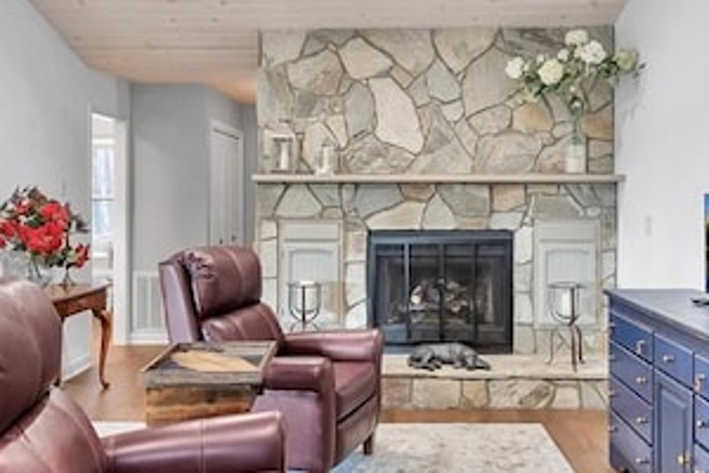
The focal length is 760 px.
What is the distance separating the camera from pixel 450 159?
516cm

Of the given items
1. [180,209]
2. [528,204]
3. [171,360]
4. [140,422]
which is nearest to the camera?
[171,360]

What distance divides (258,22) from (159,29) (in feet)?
2.28

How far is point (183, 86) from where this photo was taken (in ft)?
21.5

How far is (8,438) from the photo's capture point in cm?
165

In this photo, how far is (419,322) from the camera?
17.0 ft

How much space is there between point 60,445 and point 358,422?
1.78 m

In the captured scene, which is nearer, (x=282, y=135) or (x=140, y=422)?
(x=140, y=422)

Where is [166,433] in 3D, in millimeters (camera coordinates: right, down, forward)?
(-534, 562, 2199)

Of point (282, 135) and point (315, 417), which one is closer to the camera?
point (315, 417)

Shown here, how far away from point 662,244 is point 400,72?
206 centimetres

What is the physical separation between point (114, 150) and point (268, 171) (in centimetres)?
202

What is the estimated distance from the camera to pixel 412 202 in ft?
17.0

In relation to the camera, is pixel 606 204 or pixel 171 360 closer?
pixel 171 360

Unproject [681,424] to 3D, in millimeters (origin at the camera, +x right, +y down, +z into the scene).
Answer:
(1149, 657, 2656)

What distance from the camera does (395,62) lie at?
5.14 meters

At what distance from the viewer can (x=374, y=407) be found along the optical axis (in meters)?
3.58

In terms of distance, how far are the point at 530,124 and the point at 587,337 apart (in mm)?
1497

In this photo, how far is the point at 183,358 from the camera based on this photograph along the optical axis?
9.04 ft

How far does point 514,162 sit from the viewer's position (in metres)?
5.13

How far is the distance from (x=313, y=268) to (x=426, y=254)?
78cm

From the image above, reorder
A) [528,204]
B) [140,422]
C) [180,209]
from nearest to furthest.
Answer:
[140,422]
[528,204]
[180,209]

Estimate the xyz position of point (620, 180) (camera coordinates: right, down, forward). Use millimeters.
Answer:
(1738, -365, 4911)
